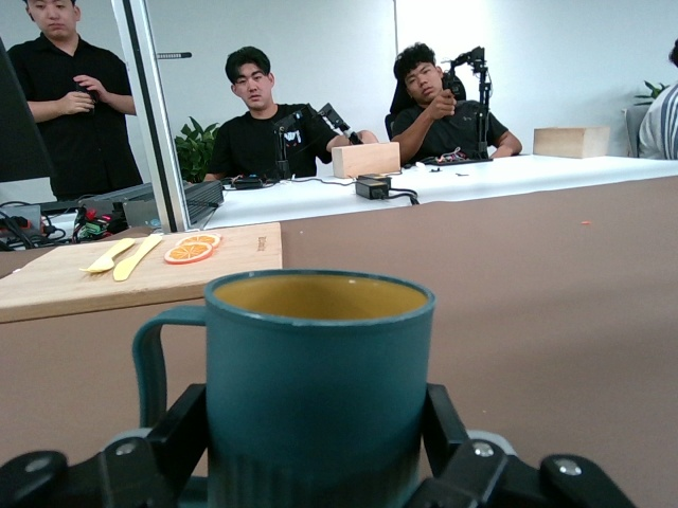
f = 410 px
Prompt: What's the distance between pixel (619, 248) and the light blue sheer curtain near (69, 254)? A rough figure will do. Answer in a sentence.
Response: This image doesn't seem to have a light blue sheer curtain in it.

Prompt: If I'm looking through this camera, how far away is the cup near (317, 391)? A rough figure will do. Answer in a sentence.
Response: I'd say 10 cm.

